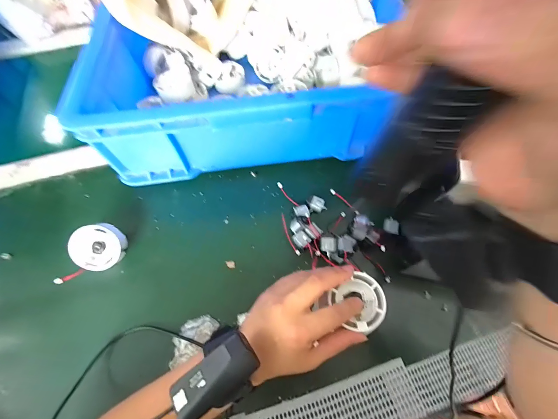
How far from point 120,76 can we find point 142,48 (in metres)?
0.081

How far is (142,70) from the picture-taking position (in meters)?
0.448

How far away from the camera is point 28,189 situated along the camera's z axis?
1.296 ft

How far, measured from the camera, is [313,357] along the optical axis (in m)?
0.244

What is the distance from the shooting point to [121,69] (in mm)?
401

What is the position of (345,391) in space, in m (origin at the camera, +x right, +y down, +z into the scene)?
(0.074, 0.200, 0.301)

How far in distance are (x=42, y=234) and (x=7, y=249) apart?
4.5 cm

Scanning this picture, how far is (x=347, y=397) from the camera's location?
0.298 m

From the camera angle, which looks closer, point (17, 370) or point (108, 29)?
point (17, 370)

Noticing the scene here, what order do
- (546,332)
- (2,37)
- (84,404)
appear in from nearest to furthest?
1. (546,332)
2. (84,404)
3. (2,37)

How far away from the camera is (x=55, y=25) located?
0.568 m

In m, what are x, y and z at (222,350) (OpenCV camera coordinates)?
(-0.044, 0.111, 0.216)

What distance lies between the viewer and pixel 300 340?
22.5 centimetres

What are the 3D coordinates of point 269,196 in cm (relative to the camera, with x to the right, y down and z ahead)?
(-1.4, -1.9, 40.0)

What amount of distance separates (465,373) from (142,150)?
0.477 metres

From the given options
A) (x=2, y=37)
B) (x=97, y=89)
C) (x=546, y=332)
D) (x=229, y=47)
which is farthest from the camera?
(x=2, y=37)

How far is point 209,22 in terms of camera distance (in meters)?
0.428

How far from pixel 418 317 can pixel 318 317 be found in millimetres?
186

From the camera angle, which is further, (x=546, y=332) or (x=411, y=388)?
(x=411, y=388)

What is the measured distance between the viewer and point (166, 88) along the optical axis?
408 millimetres

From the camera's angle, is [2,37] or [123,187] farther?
[2,37]

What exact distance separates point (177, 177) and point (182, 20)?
0.219 m

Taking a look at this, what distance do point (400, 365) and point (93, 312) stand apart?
1.197 feet
